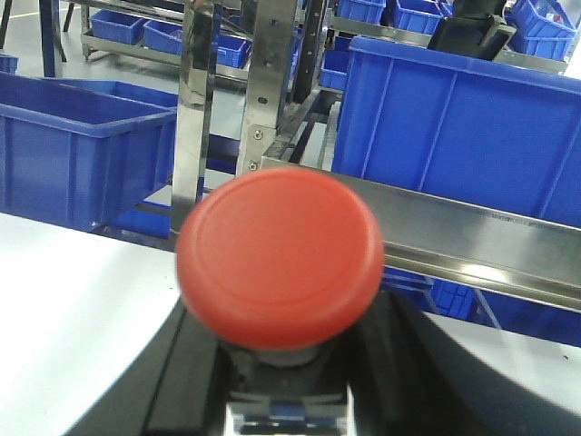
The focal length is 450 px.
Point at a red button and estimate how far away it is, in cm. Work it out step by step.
Pixel: (280, 257)
Edge pixels: (177, 268), (383, 249)
Span in the image = sqrt((383 - 177)**2 + (268 - 249)**2) = 207 px
True span ~ 3.6 cm
Depth = focal length * true span / span in the image = 450 * 3.6 / 207 = 7.8 cm
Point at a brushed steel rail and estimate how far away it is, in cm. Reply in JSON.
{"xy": [490, 240], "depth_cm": 50.7}
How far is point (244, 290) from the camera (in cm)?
7.3
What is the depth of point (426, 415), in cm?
7.5
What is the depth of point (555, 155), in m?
0.478
